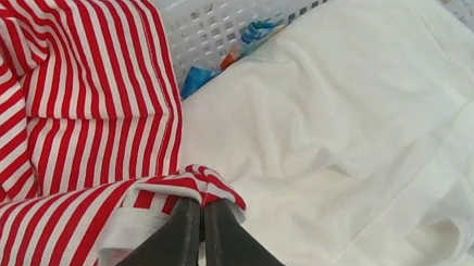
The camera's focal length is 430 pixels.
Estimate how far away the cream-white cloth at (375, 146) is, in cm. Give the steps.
Actual size ≈ 19.3 cm
Edges: (271, 39), (470, 244)
Size in the image = √((470 - 271)² + (244 - 39)²) = 286 px
Depth = focal length · actual size / size in the image = 430 · 19.3 / 286 = 29.0 cm
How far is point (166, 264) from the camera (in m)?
0.081
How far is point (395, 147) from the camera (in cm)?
29.6
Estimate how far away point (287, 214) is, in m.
0.305
